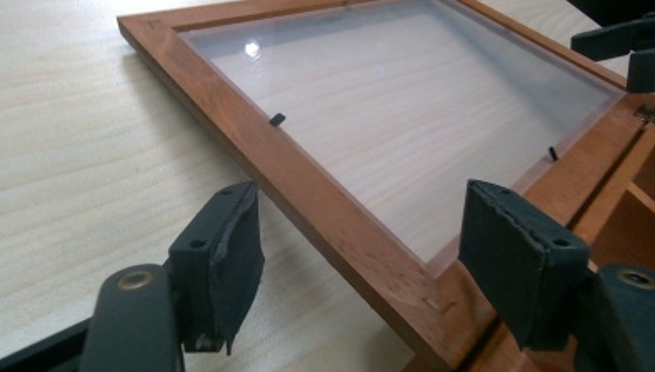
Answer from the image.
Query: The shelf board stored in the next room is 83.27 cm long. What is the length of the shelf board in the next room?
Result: 83.27 cm
Query: Camera-to-point (590, 119) range, in cm?
Result: Roughly 20.5 cm
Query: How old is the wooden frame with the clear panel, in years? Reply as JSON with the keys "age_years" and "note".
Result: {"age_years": null, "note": "The photo can't show how old the frame is."}
Query: Estimate how far from the lens the frame rail seen at (340, 224) is. Measure in cm.
Result: Roughly 10.0 cm
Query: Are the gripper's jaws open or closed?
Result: They are open.
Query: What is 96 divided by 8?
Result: 12
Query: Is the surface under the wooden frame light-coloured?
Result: Yes, it is.
